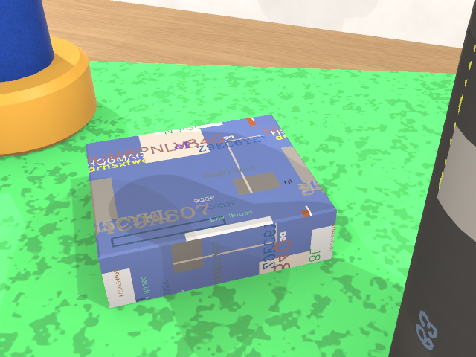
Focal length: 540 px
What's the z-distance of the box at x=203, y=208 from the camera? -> The box at x=203, y=208 sits about 20.2 centimetres away.
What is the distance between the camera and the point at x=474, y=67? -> The depth is 10.1 centimetres.
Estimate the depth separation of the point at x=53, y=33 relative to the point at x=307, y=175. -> Around 20.1 centimetres deeper.
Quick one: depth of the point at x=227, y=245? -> The point at x=227, y=245 sits about 19.5 centimetres away.
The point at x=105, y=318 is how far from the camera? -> Maybe 19.4 centimetres.
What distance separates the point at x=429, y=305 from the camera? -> Maybe 13.0 centimetres.
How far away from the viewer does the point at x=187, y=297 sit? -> Somewhere near 20.2 centimetres.
